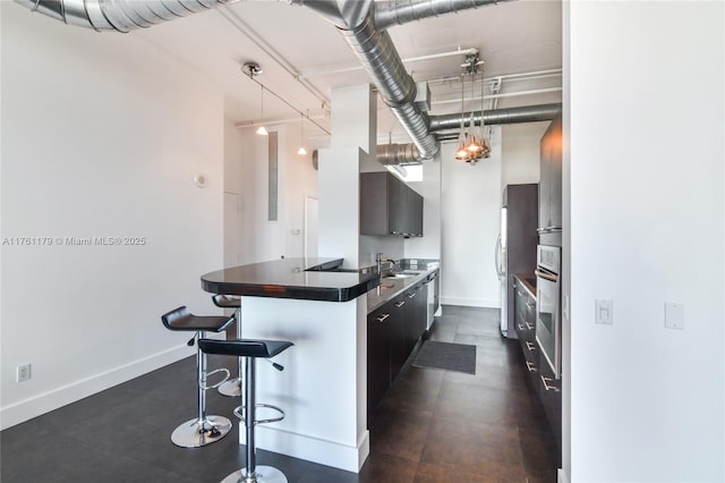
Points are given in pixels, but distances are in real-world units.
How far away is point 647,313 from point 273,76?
14.4 ft

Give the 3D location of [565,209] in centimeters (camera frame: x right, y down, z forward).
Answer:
(106, -17, 171)

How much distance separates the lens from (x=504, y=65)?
3854 mm

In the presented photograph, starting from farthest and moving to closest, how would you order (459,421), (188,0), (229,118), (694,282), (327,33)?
(229,118)
(327,33)
(459,421)
(188,0)
(694,282)

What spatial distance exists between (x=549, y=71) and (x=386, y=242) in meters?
3.02

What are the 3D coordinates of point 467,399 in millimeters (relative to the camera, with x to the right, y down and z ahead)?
(926, 1397, 2908)

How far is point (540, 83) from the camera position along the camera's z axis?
14.4ft

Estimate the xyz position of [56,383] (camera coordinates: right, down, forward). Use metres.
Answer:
(-2.56, 1.19, 2.75)

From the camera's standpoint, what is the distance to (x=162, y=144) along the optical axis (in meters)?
3.66

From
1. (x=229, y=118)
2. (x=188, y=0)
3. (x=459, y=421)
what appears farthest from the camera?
(x=229, y=118)

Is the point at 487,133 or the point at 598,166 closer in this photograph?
the point at 598,166

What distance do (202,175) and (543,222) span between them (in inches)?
153

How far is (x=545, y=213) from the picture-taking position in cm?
265

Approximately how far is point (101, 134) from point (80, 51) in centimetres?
70

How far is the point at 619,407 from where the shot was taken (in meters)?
1.56

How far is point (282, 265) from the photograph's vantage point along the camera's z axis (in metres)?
2.93

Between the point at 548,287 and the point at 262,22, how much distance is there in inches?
134

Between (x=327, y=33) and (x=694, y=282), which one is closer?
(x=694, y=282)

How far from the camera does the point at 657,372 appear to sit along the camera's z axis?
1521 mm

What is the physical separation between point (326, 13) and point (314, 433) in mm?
2539

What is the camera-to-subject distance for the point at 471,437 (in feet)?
7.70

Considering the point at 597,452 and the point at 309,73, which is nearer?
the point at 597,452

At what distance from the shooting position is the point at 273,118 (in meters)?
5.87
